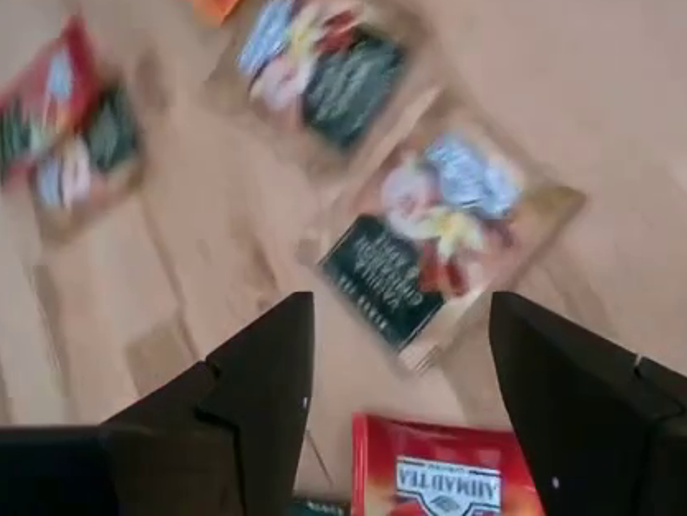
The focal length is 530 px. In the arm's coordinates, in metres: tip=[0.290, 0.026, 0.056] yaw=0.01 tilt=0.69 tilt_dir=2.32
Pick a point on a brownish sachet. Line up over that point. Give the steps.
Brownish sachet: pixel (442, 244)
Going straight down, the gripper lands at: (497, 306)
Offset right in the image ≈ -0.017 m
Offset up in the image ≈ 0.020 m
Image right, in the arm's axes = (cos(yaw), sin(yaw)) = (cos(0.01), sin(0.01)) = (1.000, 0.010)
Image up, in the arm's axes = (-sin(yaw), cos(yaw)) = (-0.010, 1.000)
Move = offset right × image right + offset up × image up = -0.017 × (1.000, 0.010) + 0.020 × (-0.010, 1.000) = (-0.017, 0.020) m
Goal = tip + move = (0.290, 0.026) + (-0.017, 0.020) = (0.273, 0.046) m
Distance to move = √((-0.017)² + 0.020²) = 0.026 m
Already lined up (within 0.02 m)? 0.026 ≥ 0.02, so no
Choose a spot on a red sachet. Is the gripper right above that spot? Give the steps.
Red sachet: pixel (437, 480)
Going straight down, the gripper lands at: (497, 306)
Offset right in the image ≈ -0.019 m
Offset up in the image ≈ -0.053 m
Image right, in the arm's axes = (cos(yaw), sin(yaw)) = (cos(0.01), sin(0.01)) = (1.000, 0.010)
Image up, in the arm's axes = (-sin(yaw), cos(yaw)) = (-0.010, 1.000)
Move = offset right × image right + offset up × image up = -0.019 × (1.000, 0.010) + (-0.053) × (-0.010, 1.000) = (-0.018, -0.053) m
Goal = tip + move = (0.290, 0.026) + (-0.018, -0.053) = (0.272, -0.027) m
Distance to move = √((-0.018)² + (-0.053)²) = 0.056 m
Lined up (within 0.02 m)? 0.056 ≥ 0.02, so no
